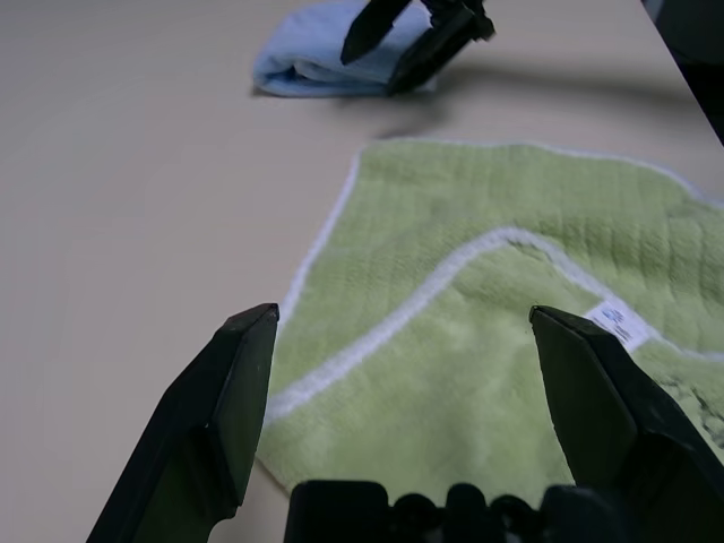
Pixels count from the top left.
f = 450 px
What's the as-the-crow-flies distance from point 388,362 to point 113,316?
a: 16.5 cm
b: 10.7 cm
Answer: a
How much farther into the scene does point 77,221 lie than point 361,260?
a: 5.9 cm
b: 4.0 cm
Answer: a
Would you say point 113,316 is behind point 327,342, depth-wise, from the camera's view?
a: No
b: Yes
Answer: b
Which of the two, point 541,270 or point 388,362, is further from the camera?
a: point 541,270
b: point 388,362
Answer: a
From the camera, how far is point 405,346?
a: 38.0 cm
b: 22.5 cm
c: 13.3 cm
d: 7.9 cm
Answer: b
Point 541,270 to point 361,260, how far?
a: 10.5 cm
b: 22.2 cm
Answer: a
